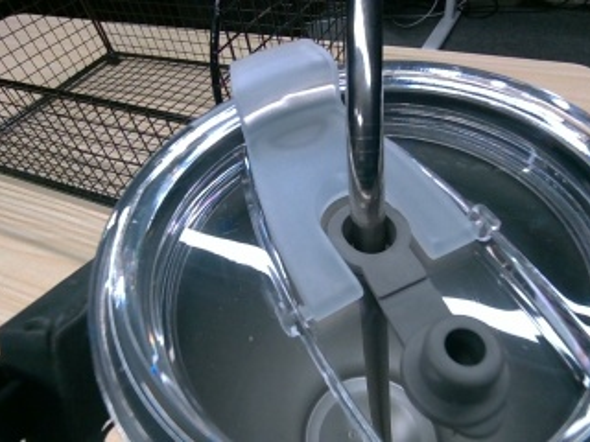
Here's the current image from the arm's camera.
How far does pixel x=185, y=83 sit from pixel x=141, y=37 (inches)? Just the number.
5.8
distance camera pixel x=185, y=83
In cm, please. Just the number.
43.0
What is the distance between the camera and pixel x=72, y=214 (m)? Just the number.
0.321
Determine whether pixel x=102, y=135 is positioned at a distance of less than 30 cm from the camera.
no
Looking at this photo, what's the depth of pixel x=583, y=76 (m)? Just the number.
0.342
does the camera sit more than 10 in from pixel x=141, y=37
yes
